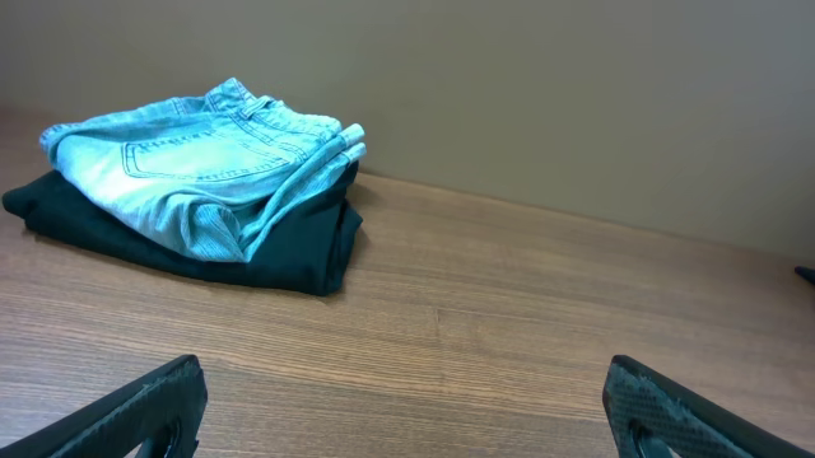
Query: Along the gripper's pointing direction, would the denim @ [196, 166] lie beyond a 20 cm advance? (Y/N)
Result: Y
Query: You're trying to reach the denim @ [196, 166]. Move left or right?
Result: left
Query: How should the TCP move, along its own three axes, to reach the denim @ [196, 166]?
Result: 20.1 cm to the left / 4.5 cm down / 30.6 cm forward
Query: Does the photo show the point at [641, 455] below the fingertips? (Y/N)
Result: Y
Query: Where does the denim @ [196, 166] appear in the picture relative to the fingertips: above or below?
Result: above
